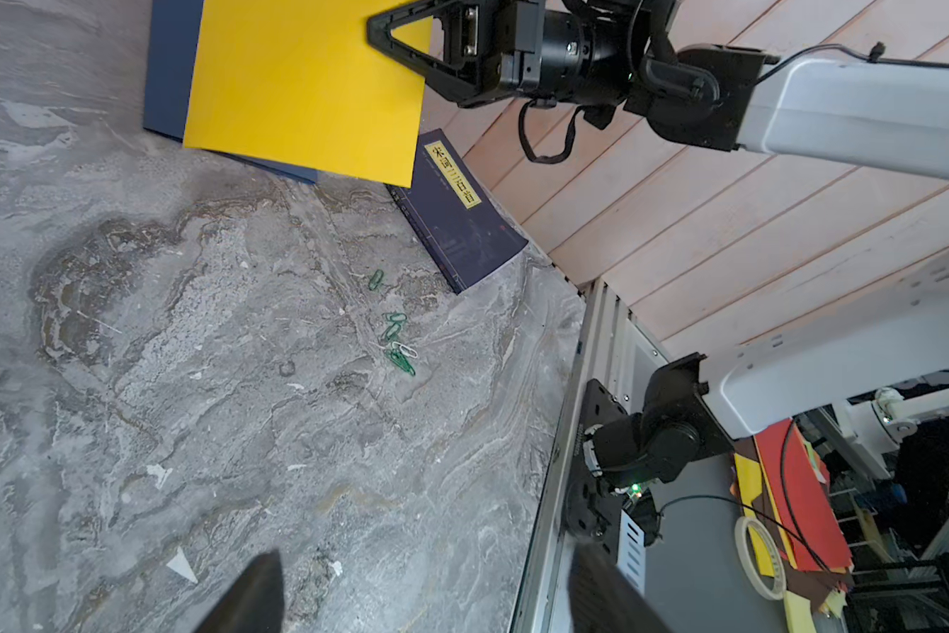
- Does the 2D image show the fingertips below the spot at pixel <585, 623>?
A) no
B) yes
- A) no
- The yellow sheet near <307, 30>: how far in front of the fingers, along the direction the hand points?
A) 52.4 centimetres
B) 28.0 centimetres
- B) 28.0 centimetres
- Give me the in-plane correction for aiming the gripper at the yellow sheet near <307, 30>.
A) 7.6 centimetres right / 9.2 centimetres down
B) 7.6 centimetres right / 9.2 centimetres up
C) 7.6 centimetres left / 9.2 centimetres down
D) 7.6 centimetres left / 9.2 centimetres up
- D) 7.6 centimetres left / 9.2 centimetres up
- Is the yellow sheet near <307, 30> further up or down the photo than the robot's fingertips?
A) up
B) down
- A) up
